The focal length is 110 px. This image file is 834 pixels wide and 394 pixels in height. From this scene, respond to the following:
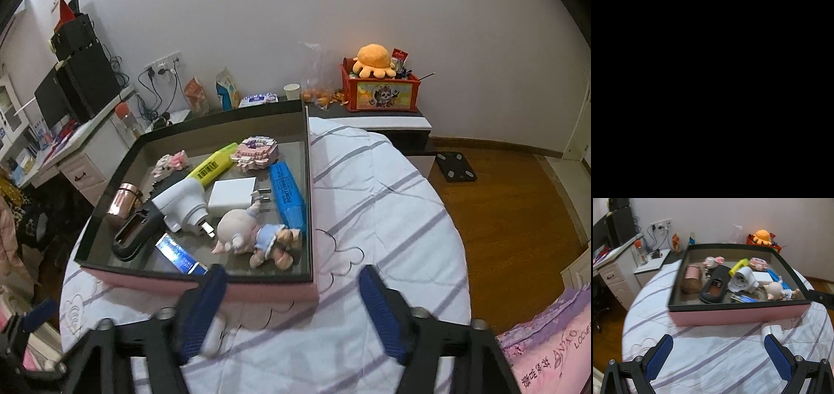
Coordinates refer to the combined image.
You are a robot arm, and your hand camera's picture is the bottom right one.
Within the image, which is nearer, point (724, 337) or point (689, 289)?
point (724, 337)

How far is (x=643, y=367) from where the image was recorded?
54mm

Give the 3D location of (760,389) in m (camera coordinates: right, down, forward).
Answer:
(0.072, 0.143, 0.112)

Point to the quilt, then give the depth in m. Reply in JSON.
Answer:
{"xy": [720, 364], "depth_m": 0.147}

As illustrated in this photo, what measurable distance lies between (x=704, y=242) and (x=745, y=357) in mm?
1159

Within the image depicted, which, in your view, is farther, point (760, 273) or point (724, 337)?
point (760, 273)

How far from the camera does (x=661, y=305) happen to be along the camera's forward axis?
0.226 meters

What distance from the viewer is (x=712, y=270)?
279 millimetres

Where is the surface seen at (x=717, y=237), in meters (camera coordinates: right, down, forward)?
(0.039, -0.621, 1.047)

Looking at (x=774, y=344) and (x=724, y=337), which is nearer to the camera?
(x=774, y=344)

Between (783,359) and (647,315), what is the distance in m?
0.246

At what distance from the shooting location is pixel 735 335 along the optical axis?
182 millimetres

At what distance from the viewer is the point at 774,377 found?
4.78 inches

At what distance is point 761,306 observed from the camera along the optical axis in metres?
0.162

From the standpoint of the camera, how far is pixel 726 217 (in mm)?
884

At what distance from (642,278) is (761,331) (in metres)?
1.100

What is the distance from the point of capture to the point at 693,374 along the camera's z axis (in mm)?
135

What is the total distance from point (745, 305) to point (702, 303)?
98 millimetres

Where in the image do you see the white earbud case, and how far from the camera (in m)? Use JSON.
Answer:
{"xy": [773, 330], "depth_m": 0.167}
